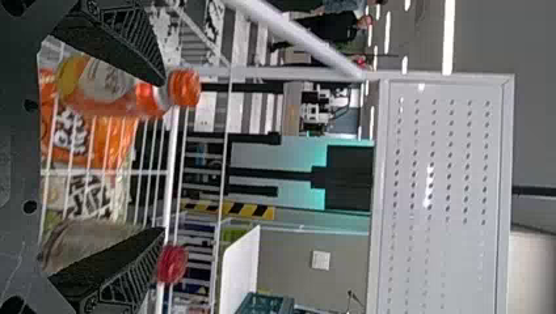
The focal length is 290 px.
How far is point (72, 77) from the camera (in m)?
0.28
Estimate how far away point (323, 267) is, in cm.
204.2
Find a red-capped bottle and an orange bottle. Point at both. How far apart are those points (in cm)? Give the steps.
Red-capped bottle: pixel (171, 264), depth ≈ 26.6 cm
Orange bottle: pixel (121, 89), depth ≈ 26.0 cm
Gap in the image plane ≈ 17.0 cm
Depth gap = 26.6 − 26.0 = 0.6 cm
Straight-line distance = √(gap in the image plane² + depth gap²) = √(17.0² + 0.6²) = 17.0 cm
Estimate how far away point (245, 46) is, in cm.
368.0
